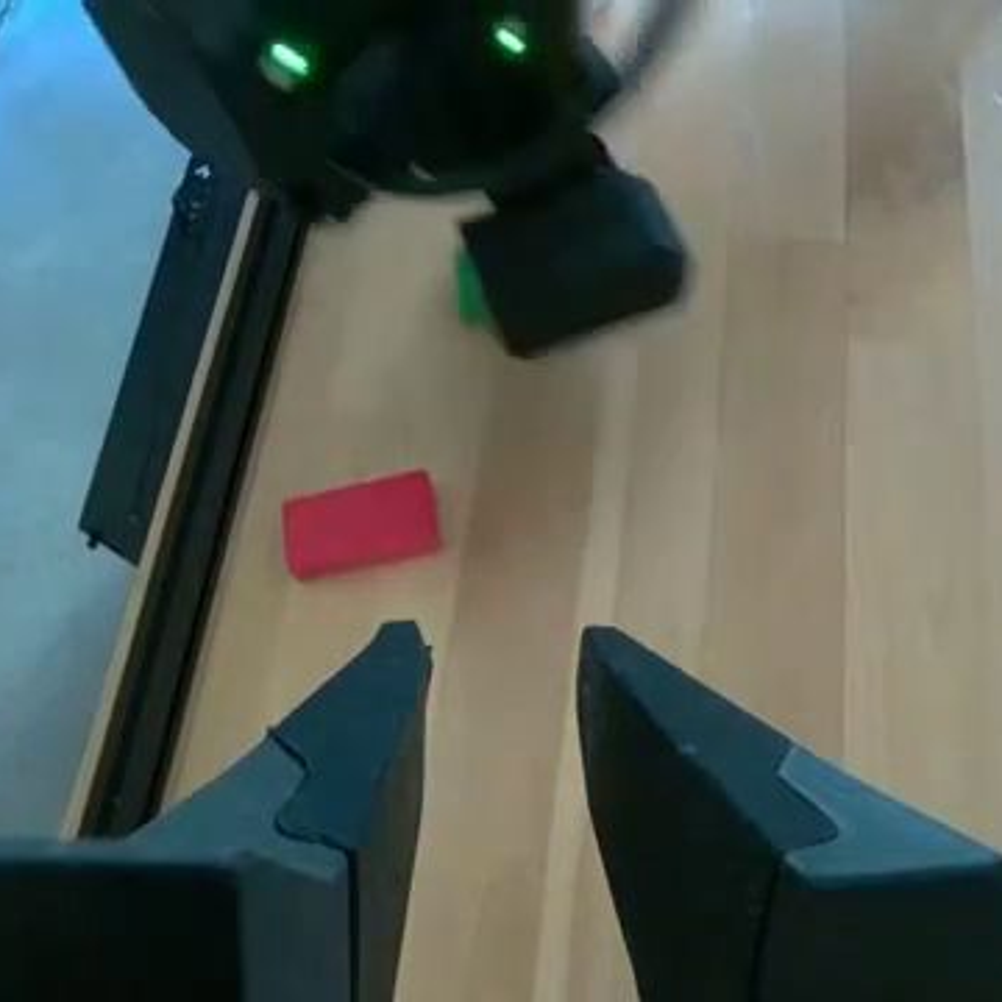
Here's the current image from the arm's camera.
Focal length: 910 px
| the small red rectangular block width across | 0.034 m. |
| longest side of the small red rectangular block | 0.061 m. |
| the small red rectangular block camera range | 0.356 m. |
